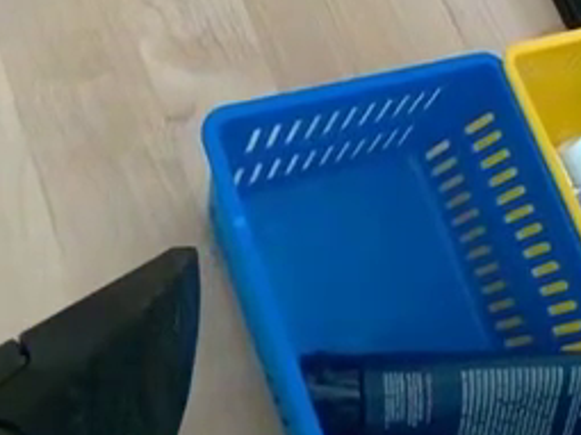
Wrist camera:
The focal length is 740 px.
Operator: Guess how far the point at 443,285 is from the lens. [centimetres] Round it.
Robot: 28 centimetres, roughly.
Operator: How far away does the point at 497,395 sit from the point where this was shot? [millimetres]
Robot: That's 227 millimetres.
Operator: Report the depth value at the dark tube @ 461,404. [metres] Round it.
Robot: Approximately 0.23 metres.
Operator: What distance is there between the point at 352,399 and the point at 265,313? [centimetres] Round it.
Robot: Somewhere around 4 centimetres.
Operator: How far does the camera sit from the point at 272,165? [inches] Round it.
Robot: It's about 10 inches away.
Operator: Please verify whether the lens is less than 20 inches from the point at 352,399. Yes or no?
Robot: yes
